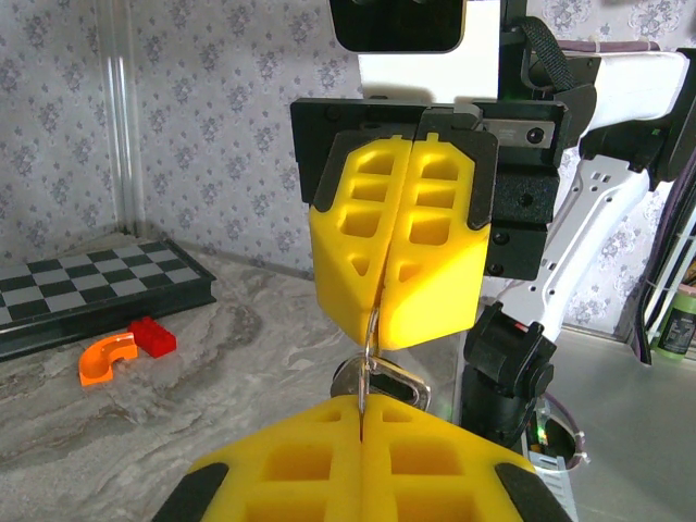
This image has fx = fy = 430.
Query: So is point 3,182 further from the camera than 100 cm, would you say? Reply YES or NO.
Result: NO
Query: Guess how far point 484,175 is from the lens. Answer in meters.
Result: 0.123
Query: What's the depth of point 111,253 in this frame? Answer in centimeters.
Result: 69.5
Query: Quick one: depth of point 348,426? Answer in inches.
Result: 3.0
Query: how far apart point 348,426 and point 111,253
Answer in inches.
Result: 29.0
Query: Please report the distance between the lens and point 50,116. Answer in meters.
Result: 0.721
